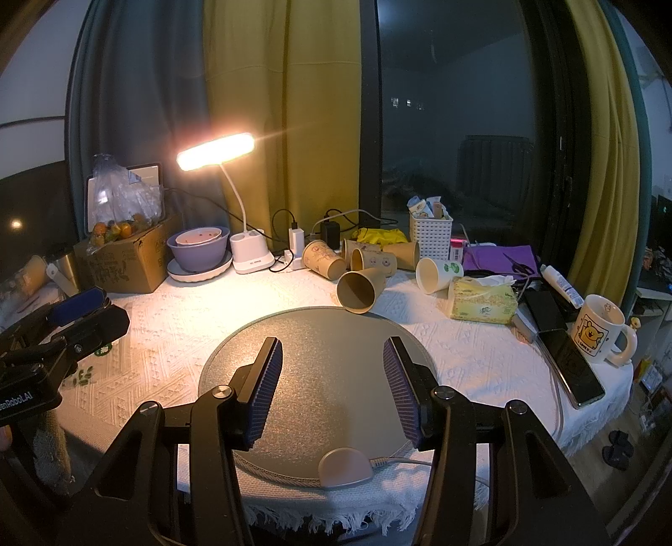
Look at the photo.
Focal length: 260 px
The brown paper cup at column 358, row 290 has a width of 8.3 cm.
Measured in 3D, the distance from the desk lamp at column 250, row 251 to the brown paper cup at column 358, row 290 is 31.2 cm.
For the desk lamp versus the brown paper cup at column 358, row 290, the deeper object is the desk lamp.
Seen from the camera, the white basket lies at a depth of 57.7 cm.
